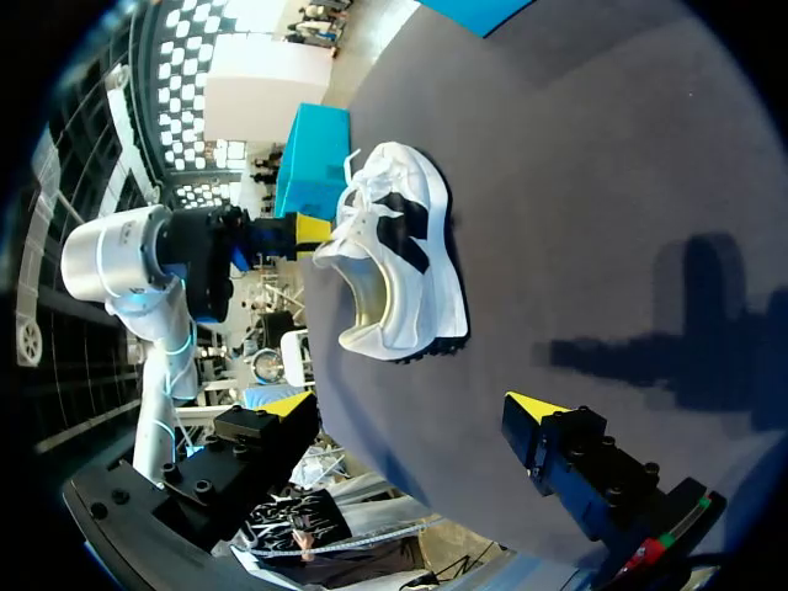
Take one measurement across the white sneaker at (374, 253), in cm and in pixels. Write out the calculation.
True span ≈ 14.4 cm
Opposite edges: (316, 262), (445, 243)
Span in the image = √((445 - 316)² + (262 - 243)²) = 130 px
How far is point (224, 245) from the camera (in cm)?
19.5
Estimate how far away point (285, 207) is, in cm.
52.0
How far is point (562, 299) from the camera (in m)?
0.18
